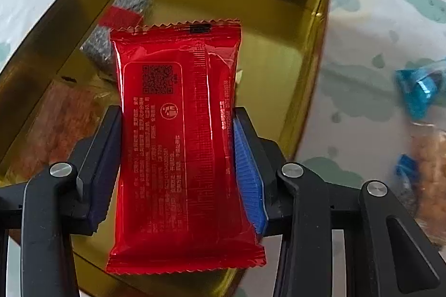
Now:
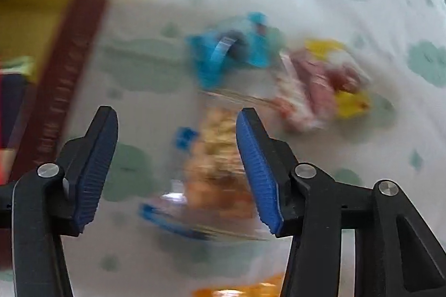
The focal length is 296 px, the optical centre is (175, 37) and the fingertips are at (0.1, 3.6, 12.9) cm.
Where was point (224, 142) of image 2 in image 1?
out of view
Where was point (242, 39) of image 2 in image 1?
[445, 78]
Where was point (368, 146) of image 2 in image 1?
out of view
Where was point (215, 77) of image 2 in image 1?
[423, 110]
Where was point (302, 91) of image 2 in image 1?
out of view
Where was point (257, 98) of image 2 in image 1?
out of view
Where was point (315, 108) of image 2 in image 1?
out of view
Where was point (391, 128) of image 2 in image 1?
out of view
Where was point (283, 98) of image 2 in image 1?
out of view
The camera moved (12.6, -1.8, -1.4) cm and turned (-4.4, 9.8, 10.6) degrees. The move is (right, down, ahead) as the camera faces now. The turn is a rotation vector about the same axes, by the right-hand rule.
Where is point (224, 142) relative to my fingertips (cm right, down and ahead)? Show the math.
Match in image 1: out of view, so can't triangulate
Estimated depth ≈ 14.6 cm
Right of the camera ≈ 2.6 cm
Down from the camera ≈ 5.5 cm
From the fingertips = (right, down, depth) - fingertips = (2.6, 5.5, 14.6) - (0.1, 3.6, 12.9) = (2.5, 1.9, 1.7) cm
Is that point where the fingertips would close? no
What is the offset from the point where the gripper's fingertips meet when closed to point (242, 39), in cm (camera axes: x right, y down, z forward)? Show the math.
Match in image 1: (445, 78)
Lens distortion: too large to triangulate
Estimated depth ≈ 18.9 cm
Right of the camera = (x - centre x) · depth / focal length = (242 - 175) · 18.9 / 296 = 4.3 cm
Down from the camera = (y - centre y) · depth / focal length = (39 - 37) · 18.9 / 296 = 0.1 cm
From the fingertips = (right, down, depth) - fingertips = (4.3, 0.1, 18.9) - (0.1, 3.6, 12.9) = (4.2, -3.5, 6.0) cm
Is that point where the fingertips would close? no
